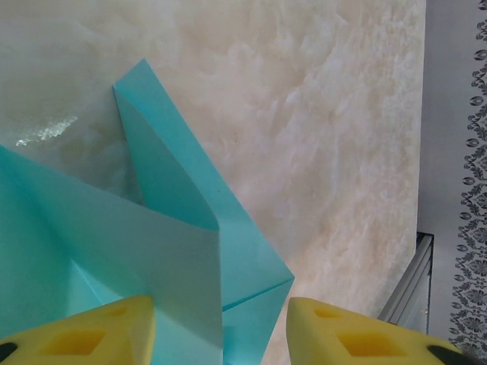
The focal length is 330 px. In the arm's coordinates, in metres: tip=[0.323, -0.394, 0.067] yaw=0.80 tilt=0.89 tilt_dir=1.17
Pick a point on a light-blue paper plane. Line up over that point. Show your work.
Light-blue paper plane: at (54, 247)
Spot straight below the gripper: (127, 268)
Error right in the image ≈ -0.027 m
Error up in the image ≈ 0.015 m
Image right, in the arm's axes = (cos(yaw), sin(yaw)) = (cos(0.80), sin(0.80)) = (0.697, 0.717)
Image up, in the arm's axes = (-sin(yaw), cos(yaw)) = (-0.717, 0.697)
Move = error right × image right + error up × image up = -0.027 × (0.697, 0.717) + 0.015 × (-0.717, 0.697) = (-0.030, -0.009) m
New position = tip + move = (0.323, -0.394) + (-0.030, -0.009) = (0.293, -0.403) m
Distance to move = √((-0.030)² + (-0.009)²) = 0.031 m
Lined up already (within 0.02 m)? 0.031 ≥ 0.02, so no
